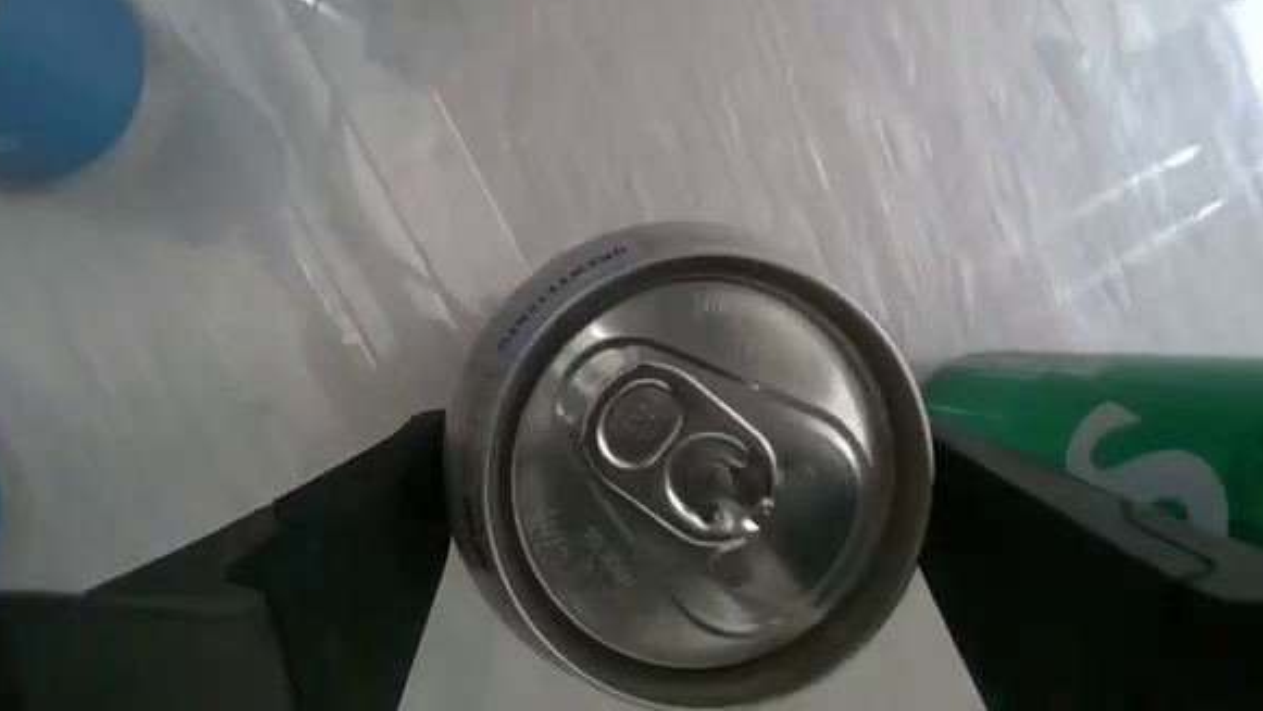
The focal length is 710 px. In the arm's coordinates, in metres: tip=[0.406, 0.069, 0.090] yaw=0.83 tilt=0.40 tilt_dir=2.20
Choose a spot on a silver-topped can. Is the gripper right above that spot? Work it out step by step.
Silver-topped can: at (703, 462)
Going straight down, the gripper lands at: (686, 443)
Offset right in the picture ≈ -0.002 m
Offset up in the picture ≈ 0.001 m
Picture right, in the arm's axes = (cos(yaw), sin(yaw)) = (cos(0.83), sin(0.83)) = (0.675, 0.738)
Picture up, in the arm's axes = (-sin(yaw), cos(yaw)) = (-0.738, 0.675)
Move = offset right × picture right + offset up × picture up = -0.002 × (0.675, 0.738) + 0.001 × (-0.738, 0.675) = (-0.002, -0.001) m
New position = tip + move = (0.406, 0.069) + (-0.002, -0.001) = (0.404, 0.068) m
Distance to move = √((-0.002)² + (-0.001)²) = 0.002 m
Lined up (within 0.02 m)? 0.002 < 0.02, so yes
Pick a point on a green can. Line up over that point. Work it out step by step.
Green can: at (1124, 451)
Going straight down, the gripper lands at: (686, 443)
Offset right in the picture ≈ 0.088 m
Offset up in the picture ≈ -0.005 m
Picture right, in the arm's axes = (cos(yaw), sin(yaw)) = (cos(0.83), sin(0.83)) = (0.675, 0.738)
Picture up, in the arm's axes = (-sin(yaw), cos(yaw)) = (-0.738, 0.675)
Move = offset right × picture right + offset up × picture up = 0.088 × (0.675, 0.738) + (-0.005) × (-0.738, 0.675) = (0.063, 0.062) m
New position = tip + move = (0.406, 0.069) + (0.063, 0.062) = (0.469, 0.131) m
Distance to move = √(0.063² + 0.062²) = 0.088 m
Lined up already (within 0.02 m)? 0.088 ≥ 0.02, so no
